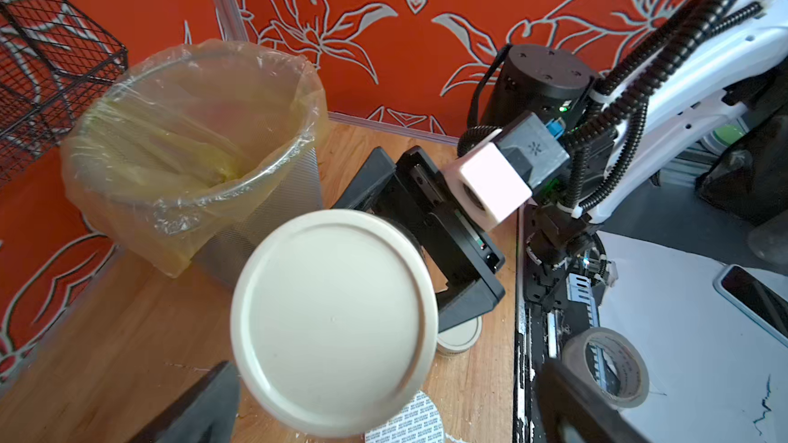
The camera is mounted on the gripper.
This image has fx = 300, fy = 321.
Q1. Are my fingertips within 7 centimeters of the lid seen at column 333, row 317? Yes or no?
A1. Yes

